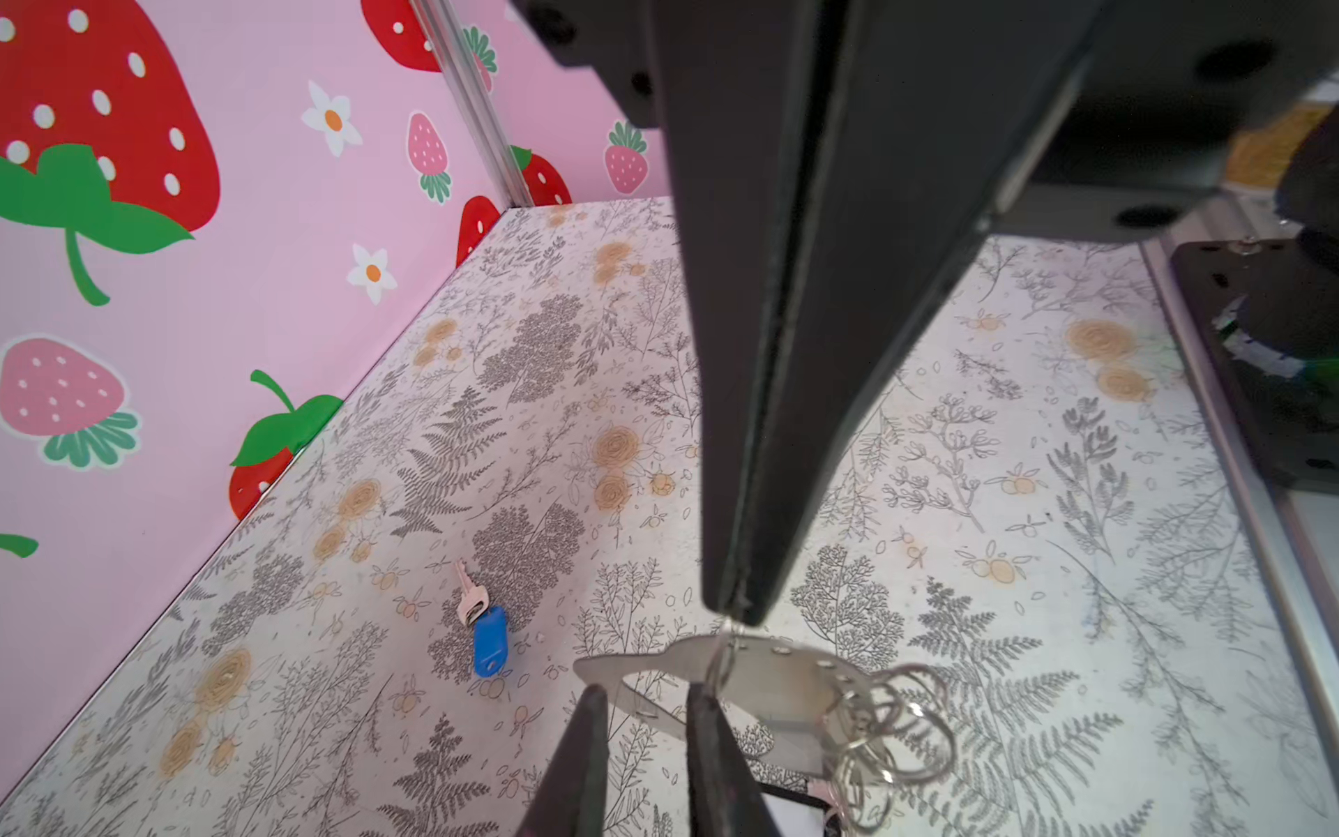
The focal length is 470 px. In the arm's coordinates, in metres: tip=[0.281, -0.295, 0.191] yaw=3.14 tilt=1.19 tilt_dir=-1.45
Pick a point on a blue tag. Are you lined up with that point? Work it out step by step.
Blue tag: at (490, 626)
Where the gripper would land if lowered vertically: (752, 801)
Offset right in the picture ~ -0.157 m
Offset up in the picture ~ 0.093 m
Picture right, in the arm's axes = (cos(yaw), sin(yaw)) = (cos(3.14), sin(3.14)) = (-1.000, 0.002)
Picture up, in the arm's axes = (-sin(yaw), cos(yaw)) = (-0.002, -1.000)
Move = offset right * picture right + offset up * picture up = -0.157 * (-1.000, 0.002) + 0.093 * (-0.002, -1.000) = (0.157, -0.093) m
Goal = tip + move = (0.281, -0.295) + (0.157, -0.093) = (0.438, -0.388) m
Distance to move = sqrt(0.157**2 + (-0.093)**2) = 0.182 m
Lined up (within 0.02 m)? 0.182 >= 0.02, so no
